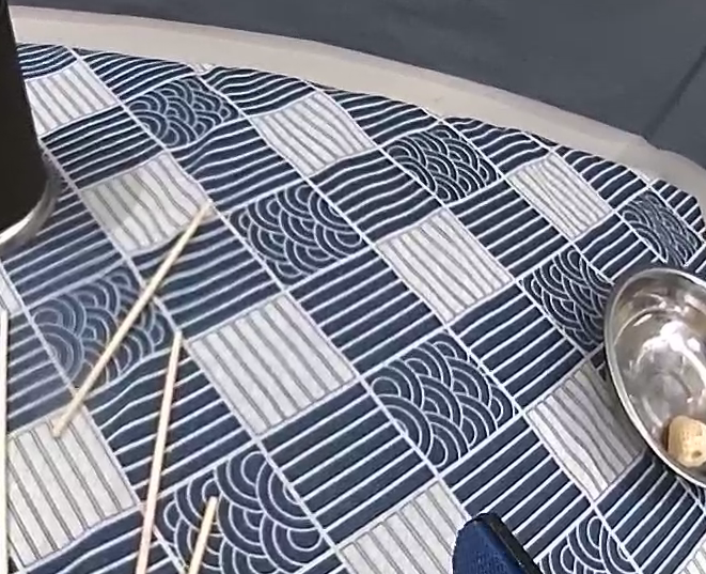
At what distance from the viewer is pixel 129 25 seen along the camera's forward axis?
22.54 inches

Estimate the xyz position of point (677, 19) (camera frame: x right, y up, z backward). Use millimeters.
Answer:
(293, 226, -486)

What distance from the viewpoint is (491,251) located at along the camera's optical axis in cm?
48.1

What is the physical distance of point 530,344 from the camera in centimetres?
44.0

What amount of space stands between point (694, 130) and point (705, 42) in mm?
98

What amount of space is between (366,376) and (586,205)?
0.267m

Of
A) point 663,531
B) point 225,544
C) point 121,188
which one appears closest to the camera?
point 225,544

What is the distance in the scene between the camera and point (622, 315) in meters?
0.426

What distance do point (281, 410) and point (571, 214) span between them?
0.302 m

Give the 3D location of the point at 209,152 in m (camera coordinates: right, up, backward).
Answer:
(-0.104, 0.102, -0.480)

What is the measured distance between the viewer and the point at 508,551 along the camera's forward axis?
0.100 m

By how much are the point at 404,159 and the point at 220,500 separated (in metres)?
0.302

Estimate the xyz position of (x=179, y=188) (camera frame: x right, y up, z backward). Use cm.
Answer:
(-12.2, 7.2, -45.8)

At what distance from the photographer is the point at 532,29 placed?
0.532 metres

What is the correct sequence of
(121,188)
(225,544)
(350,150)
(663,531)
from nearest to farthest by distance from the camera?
(225,544), (663,531), (121,188), (350,150)

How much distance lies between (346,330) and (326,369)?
0.032 meters

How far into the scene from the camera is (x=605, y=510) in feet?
1.247

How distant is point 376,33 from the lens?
56.4 cm

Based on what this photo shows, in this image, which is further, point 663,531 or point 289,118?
point 289,118

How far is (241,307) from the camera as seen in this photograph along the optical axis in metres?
0.410

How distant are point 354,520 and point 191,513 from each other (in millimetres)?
89

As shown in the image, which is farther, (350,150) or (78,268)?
(350,150)

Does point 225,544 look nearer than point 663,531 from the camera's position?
Yes
